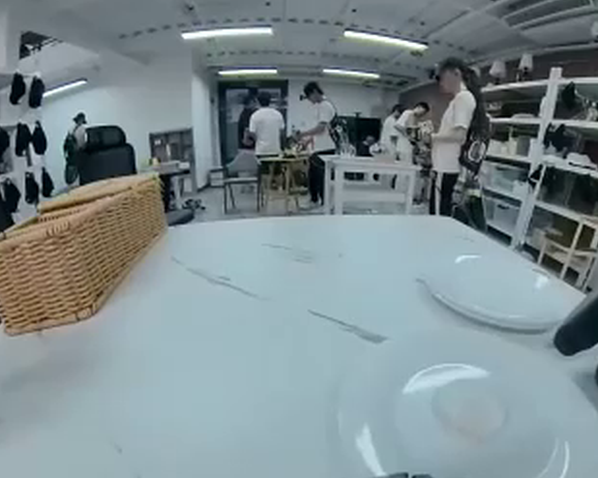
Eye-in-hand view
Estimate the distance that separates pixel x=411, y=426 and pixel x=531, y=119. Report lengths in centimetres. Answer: 360.1cm
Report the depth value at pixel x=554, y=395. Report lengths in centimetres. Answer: 11.6cm
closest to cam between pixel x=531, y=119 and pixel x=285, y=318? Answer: Pixel x=285, y=318
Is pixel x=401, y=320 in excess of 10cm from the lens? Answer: Yes
